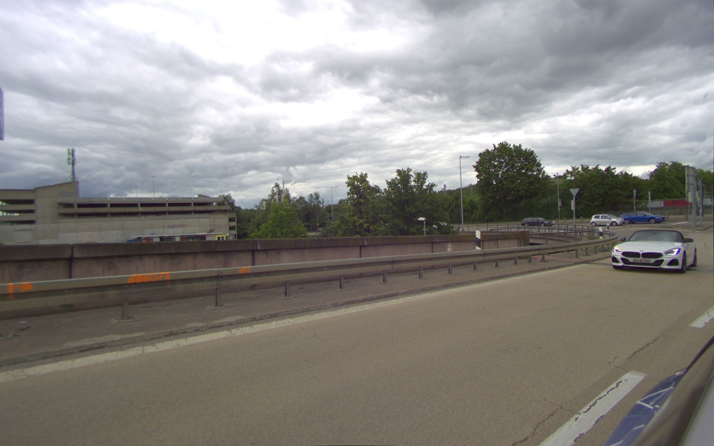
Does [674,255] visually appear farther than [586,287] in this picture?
Yes

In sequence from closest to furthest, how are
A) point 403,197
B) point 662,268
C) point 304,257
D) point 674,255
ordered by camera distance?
point 304,257 < point 674,255 < point 662,268 < point 403,197

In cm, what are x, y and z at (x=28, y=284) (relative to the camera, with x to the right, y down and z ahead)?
(-376, 74, 428)

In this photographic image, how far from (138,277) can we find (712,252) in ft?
73.0

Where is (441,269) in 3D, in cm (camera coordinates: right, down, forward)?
(261, 144, 1083)

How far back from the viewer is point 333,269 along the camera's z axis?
727 centimetres

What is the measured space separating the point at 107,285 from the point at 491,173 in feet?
258

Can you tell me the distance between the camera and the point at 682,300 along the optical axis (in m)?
6.99

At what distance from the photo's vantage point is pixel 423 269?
1085cm

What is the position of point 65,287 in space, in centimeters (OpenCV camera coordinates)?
(-356, 82, 458)

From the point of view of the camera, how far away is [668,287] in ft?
27.1

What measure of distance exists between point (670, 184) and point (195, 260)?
91977 millimetres

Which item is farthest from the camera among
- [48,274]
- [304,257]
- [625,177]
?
[625,177]

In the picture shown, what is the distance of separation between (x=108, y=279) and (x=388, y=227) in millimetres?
35095

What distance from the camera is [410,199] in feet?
142

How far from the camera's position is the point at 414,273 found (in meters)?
10.1

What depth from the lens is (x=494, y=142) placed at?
7788cm

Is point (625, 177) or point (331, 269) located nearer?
point (331, 269)

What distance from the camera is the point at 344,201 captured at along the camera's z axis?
128 feet

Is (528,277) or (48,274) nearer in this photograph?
(48,274)

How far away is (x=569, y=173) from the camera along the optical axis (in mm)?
68393

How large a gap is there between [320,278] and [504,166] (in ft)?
242

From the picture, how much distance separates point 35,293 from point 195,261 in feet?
8.48
